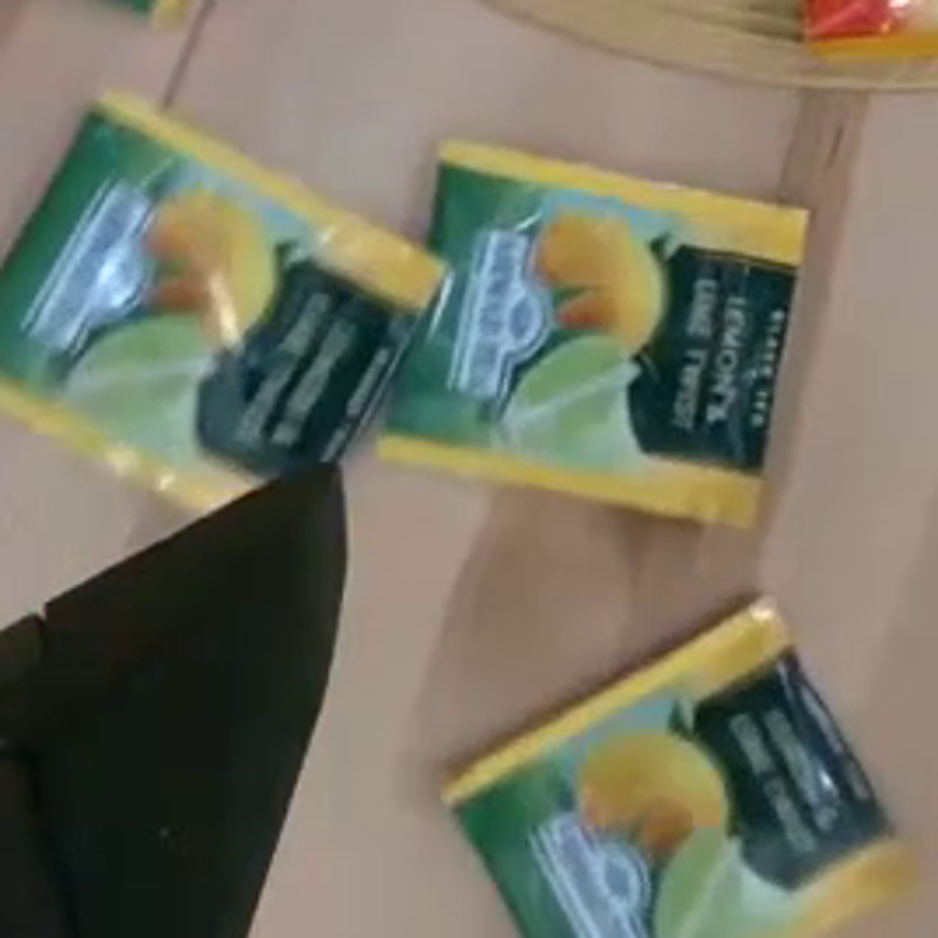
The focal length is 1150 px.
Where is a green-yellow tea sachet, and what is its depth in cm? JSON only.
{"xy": [194, 323], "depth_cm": 22.1}
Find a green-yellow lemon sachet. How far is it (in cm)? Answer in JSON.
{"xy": [673, 824], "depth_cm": 22.7}
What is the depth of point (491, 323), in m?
0.228
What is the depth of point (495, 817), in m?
0.223
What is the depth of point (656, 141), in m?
0.237
